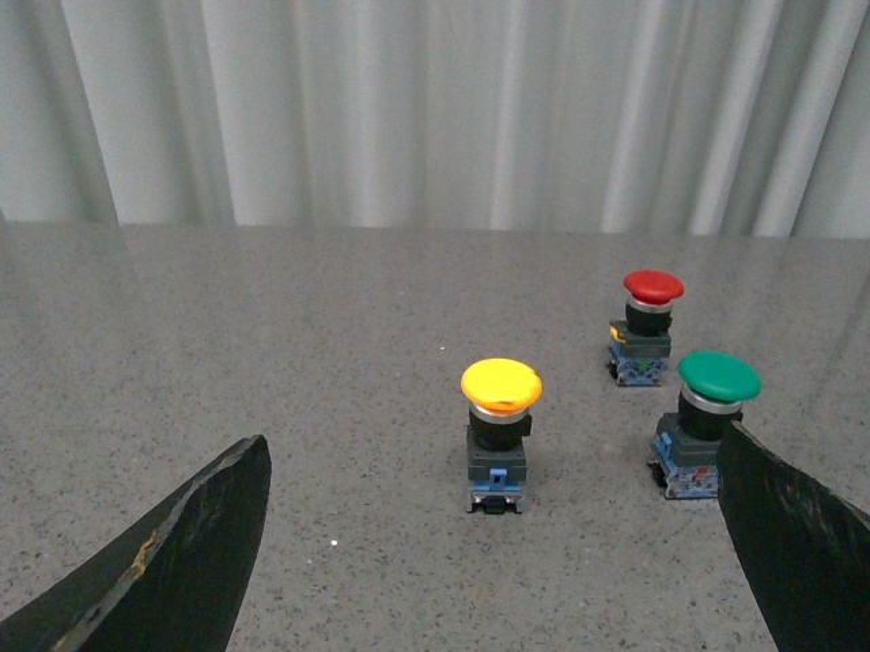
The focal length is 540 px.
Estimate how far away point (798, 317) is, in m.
0.487
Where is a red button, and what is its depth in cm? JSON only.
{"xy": [650, 285], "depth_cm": 35.5}
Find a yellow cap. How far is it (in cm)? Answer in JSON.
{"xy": [503, 386], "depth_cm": 25.5}
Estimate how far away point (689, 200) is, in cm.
67.5
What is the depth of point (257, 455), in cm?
9.2
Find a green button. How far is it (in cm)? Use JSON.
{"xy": [721, 376], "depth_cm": 26.9}
